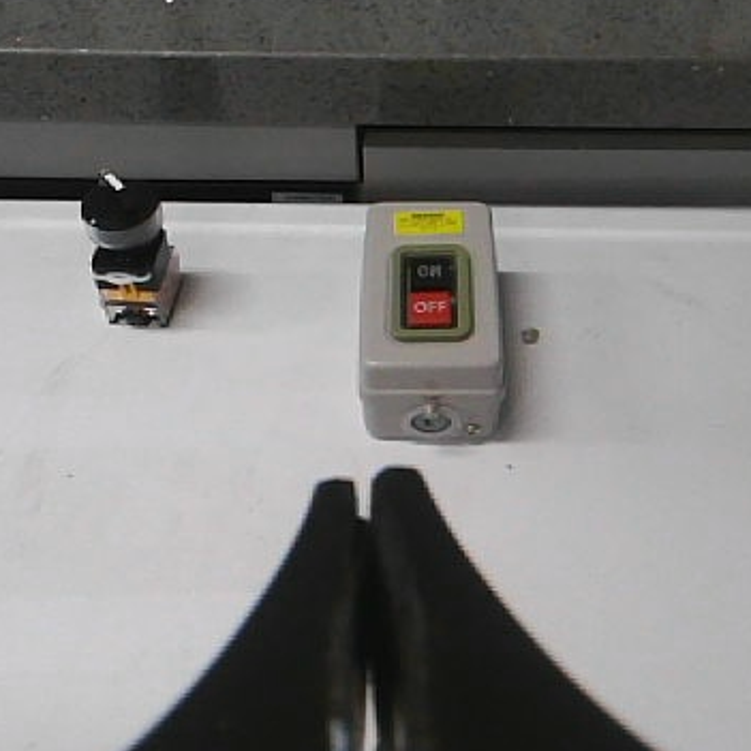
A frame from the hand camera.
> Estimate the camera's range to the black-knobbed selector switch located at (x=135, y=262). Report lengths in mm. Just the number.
467
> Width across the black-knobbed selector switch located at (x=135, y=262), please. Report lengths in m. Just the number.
0.033
